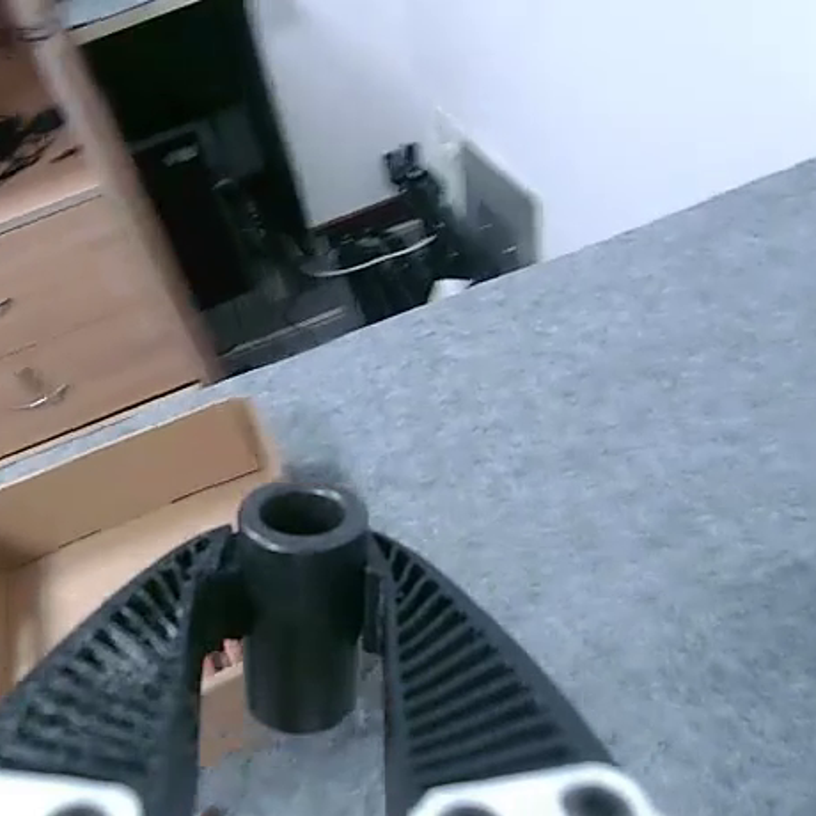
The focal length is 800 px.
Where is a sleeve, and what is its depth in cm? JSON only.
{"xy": [300, 605], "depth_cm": 12.0}
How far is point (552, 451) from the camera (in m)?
0.473
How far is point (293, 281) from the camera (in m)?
1.618
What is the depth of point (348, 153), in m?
1.490
